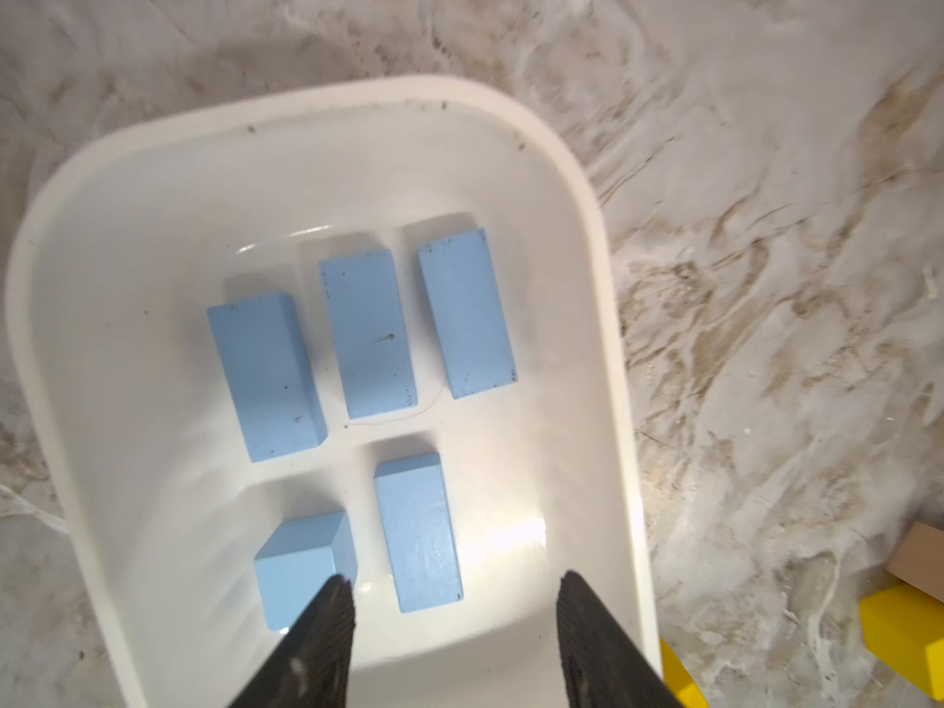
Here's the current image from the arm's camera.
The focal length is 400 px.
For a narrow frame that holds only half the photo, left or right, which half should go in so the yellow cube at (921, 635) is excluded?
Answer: Left
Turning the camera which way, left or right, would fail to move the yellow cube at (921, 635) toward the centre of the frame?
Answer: Left
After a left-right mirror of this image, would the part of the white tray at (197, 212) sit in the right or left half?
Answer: Right
